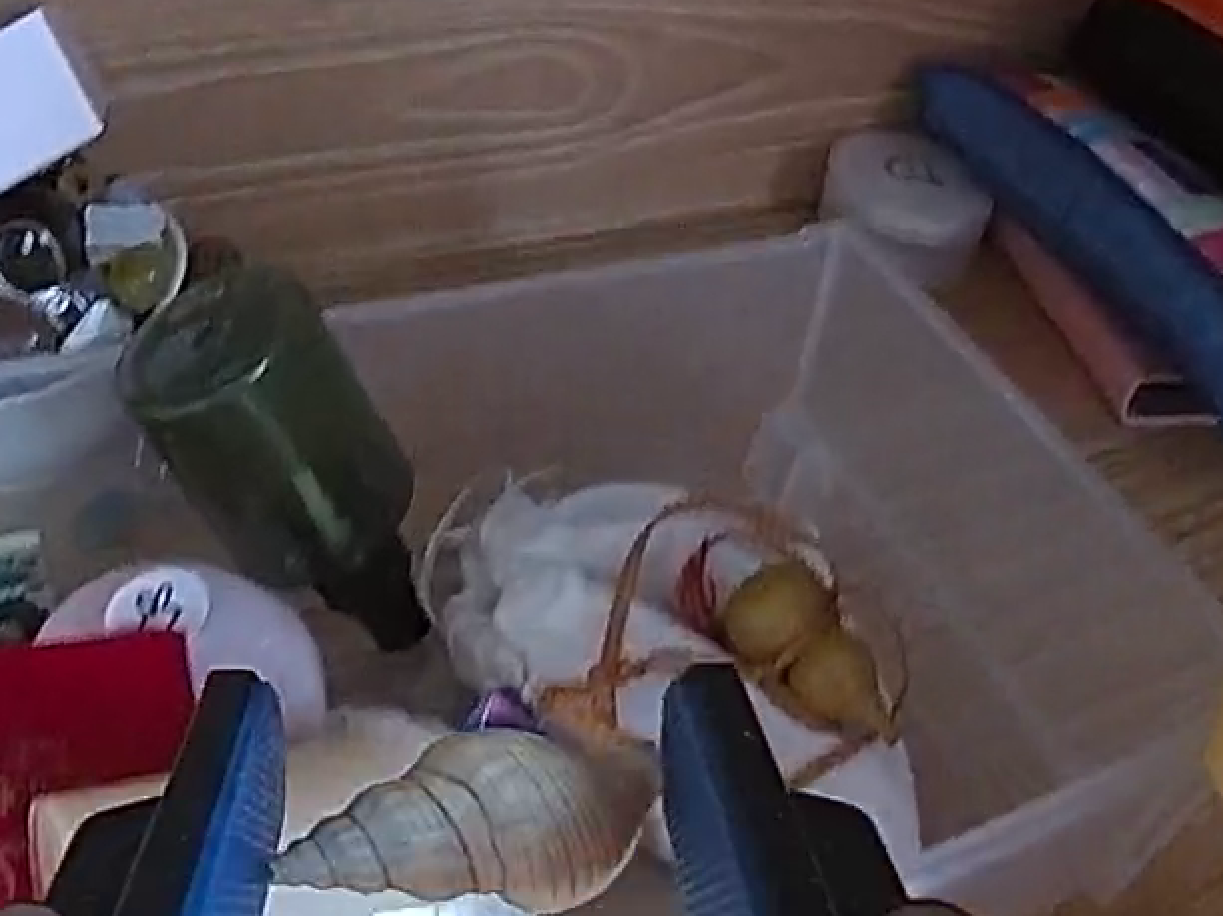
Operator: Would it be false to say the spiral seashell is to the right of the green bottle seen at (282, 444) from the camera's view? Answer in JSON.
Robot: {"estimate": "no"}
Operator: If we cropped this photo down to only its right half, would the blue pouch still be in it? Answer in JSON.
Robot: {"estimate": "yes"}
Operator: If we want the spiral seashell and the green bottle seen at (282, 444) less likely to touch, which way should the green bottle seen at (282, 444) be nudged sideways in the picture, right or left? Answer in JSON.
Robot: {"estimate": "left"}
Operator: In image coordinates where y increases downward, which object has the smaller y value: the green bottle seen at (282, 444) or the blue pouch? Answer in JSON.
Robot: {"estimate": "the blue pouch"}
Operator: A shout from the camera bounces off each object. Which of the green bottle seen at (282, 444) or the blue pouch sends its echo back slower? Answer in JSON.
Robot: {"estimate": "the blue pouch"}
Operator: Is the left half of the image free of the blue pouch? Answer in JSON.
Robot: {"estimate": "yes"}
